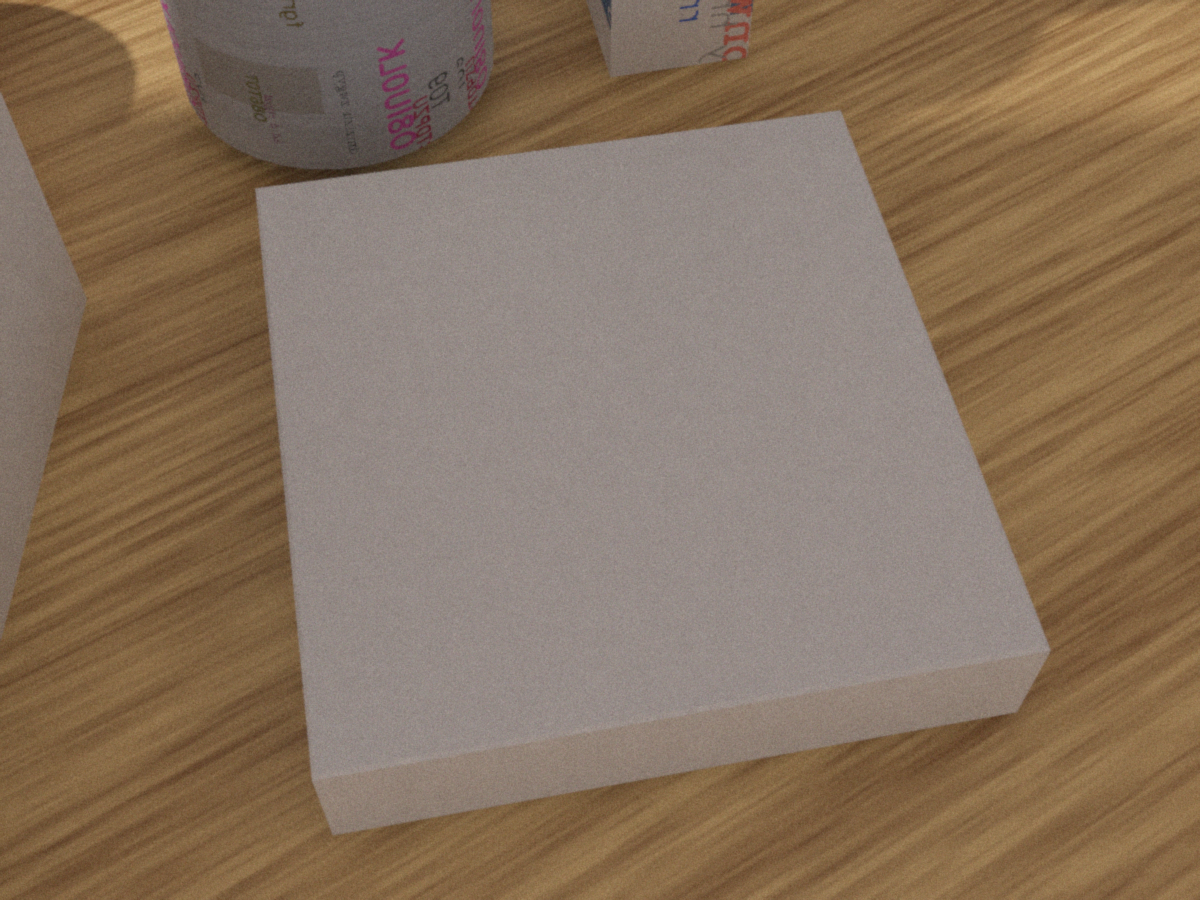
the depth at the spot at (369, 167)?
38.1 cm

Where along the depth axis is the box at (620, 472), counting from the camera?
29.9 cm

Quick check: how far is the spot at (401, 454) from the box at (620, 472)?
4.2 cm

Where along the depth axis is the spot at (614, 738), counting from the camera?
27.5 cm

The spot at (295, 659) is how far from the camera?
30.8 cm

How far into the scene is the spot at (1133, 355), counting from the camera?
35.1 cm

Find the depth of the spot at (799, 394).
30.9 cm

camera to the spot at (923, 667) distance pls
27.7 cm

